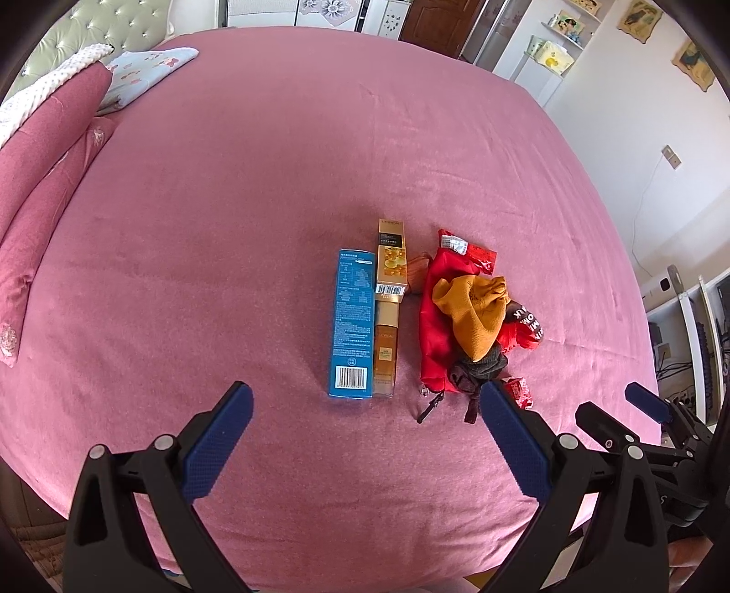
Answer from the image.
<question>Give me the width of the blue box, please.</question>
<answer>44 mm</answer>
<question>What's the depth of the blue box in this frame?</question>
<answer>304 mm</answer>
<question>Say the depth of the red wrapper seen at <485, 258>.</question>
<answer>408 mm</answer>
